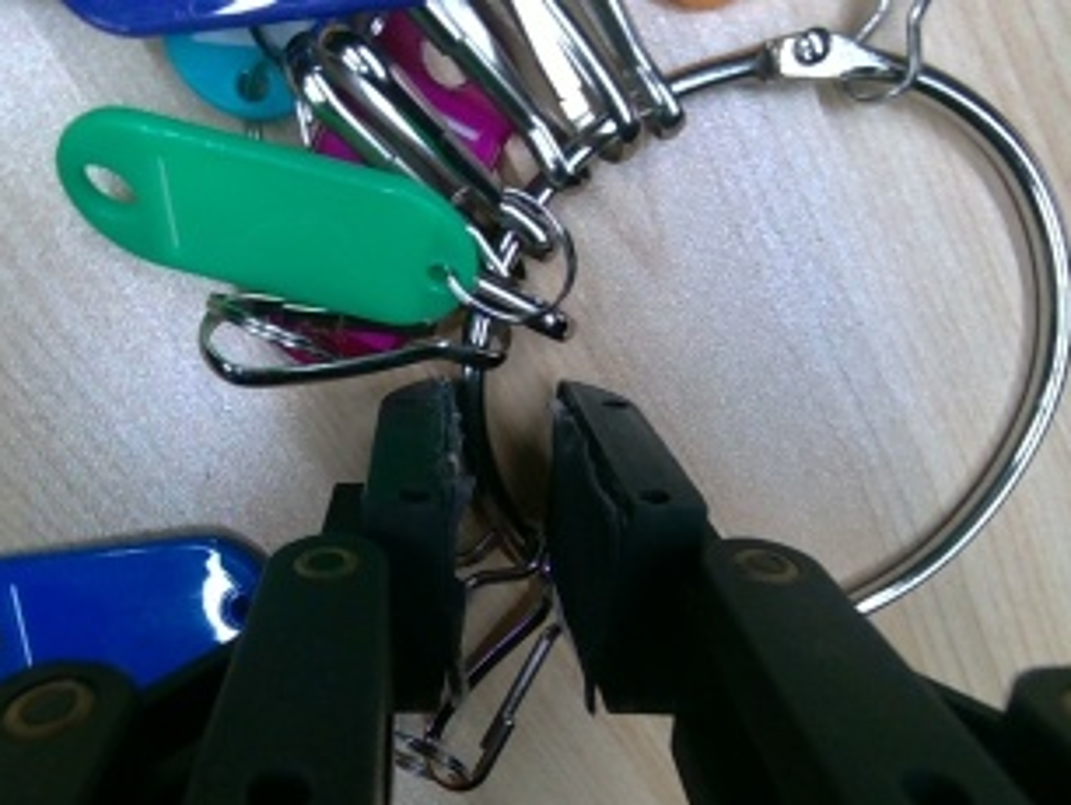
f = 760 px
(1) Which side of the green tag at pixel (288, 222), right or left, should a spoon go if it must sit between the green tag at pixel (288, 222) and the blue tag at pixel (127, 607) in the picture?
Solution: left
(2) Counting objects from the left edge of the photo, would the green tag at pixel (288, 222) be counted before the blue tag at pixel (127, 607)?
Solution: no
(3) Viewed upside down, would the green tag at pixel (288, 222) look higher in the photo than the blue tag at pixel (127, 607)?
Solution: no
